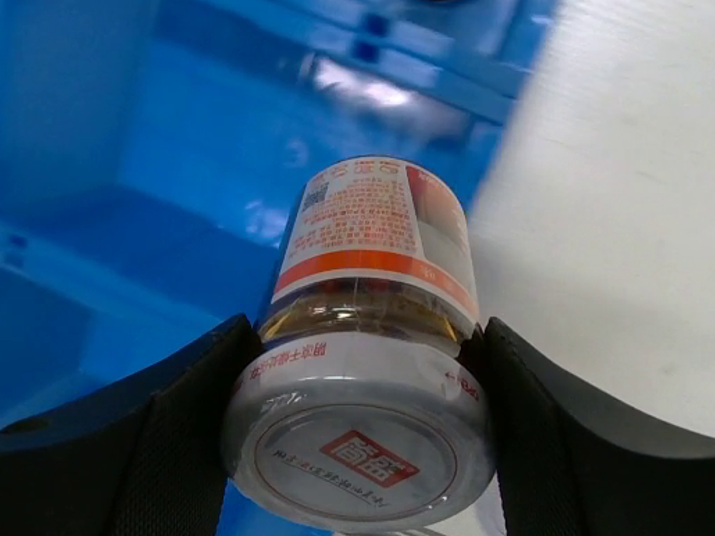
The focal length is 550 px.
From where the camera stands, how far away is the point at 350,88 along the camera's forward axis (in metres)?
0.325

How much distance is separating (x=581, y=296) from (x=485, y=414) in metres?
0.252

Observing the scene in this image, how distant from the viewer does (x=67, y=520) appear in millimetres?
66

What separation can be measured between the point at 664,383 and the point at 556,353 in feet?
0.233

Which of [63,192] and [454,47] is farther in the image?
[63,192]

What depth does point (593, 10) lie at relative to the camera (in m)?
0.289

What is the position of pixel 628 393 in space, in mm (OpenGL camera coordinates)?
(176, -82, -341)

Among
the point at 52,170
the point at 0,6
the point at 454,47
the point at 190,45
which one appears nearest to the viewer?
the point at 454,47

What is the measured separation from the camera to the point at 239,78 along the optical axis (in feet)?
1.111

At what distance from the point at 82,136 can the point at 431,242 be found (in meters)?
0.268

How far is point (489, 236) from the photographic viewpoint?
1.097 ft

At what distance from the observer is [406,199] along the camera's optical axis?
0.147 meters

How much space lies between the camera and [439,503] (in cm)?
11.9

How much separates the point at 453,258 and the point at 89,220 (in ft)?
0.812

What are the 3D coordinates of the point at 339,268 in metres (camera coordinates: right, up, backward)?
(-0.004, 0.000, -0.126)

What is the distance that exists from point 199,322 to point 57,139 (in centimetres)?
13.8

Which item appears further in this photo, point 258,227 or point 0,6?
point 258,227

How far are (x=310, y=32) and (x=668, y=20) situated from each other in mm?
202

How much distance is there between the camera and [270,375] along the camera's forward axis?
4.14 inches

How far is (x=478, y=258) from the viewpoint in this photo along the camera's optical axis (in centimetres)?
34.0

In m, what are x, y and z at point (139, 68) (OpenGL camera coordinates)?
(-0.136, 0.125, -0.347)

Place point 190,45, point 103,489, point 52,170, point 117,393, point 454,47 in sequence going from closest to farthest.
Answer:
point 103,489 < point 117,393 < point 454,47 < point 52,170 < point 190,45
